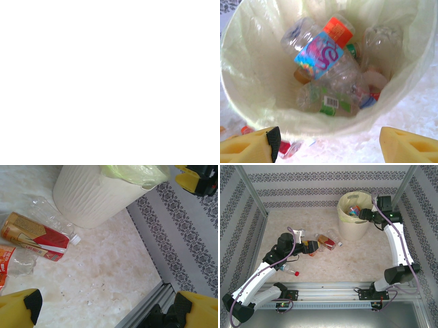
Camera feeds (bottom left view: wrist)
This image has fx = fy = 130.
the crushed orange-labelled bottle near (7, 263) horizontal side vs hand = left
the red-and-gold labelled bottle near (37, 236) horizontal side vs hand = left
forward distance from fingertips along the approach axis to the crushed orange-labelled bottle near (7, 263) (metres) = 0.14
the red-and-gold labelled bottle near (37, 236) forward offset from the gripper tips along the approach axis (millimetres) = 207
